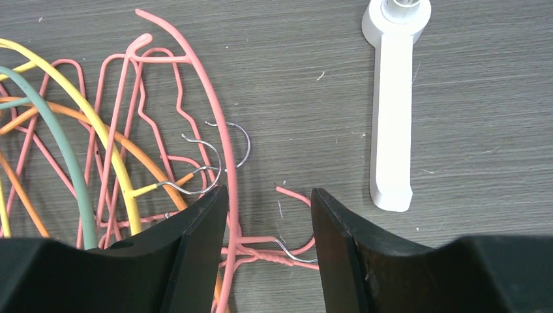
Relative to the camera, point 188,275 sits at a depth of eight centimetres.
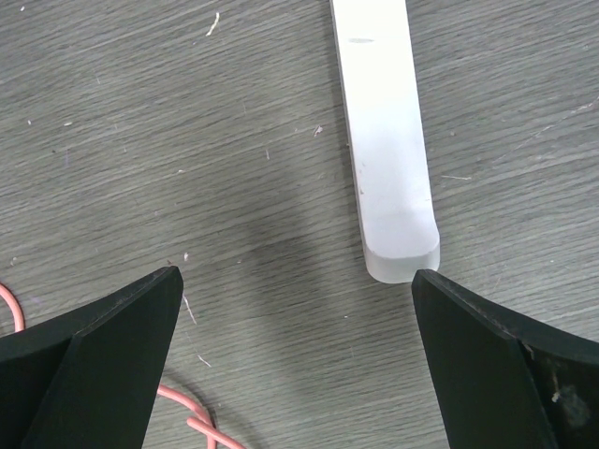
Relative to the camera, point 37,335 sits at a depth of eight centimetres.
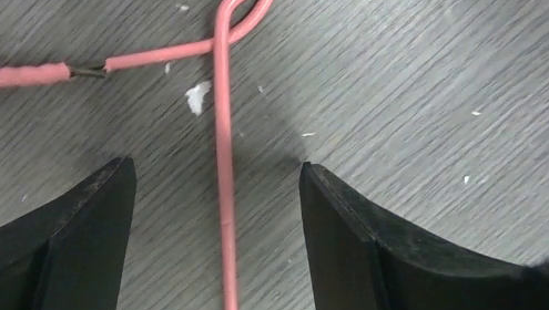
Relative to the camera, point 484,171 sits at a depth of eighteen centimetres.
